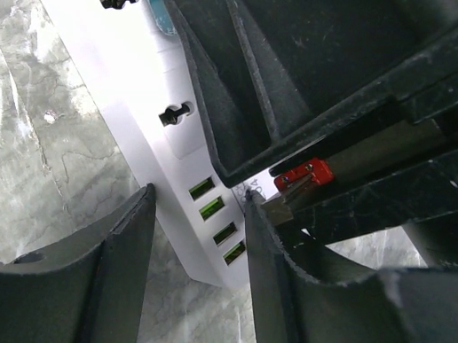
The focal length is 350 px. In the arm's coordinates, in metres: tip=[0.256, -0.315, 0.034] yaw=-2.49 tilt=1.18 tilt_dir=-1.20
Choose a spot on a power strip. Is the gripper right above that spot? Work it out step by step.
Power strip: at (130, 66)
Going straight down, the gripper lands at: (199, 195)
Error right in the image ~ -0.036 m
Error up in the image ~ 0.046 m
Image right, in the arm's axes = (cos(yaw), sin(yaw)) = (cos(-2.49), sin(-2.49)) = (-0.795, -0.606)
Image up, in the arm's axes = (-sin(yaw), cos(yaw)) = (0.606, -0.795)
Move = error right * image right + error up * image up = -0.036 * (-0.795, -0.606) + 0.046 * (0.606, -0.795) = (0.056, -0.015) m
New position = tip + move = (0.256, -0.315) + (0.056, -0.015) = (0.312, -0.330) m
Length of the move = sqrt(0.056**2 + (-0.015)**2) = 0.058 m
Lined up (within 0.02 m)? 0.058 >= 0.02, so no
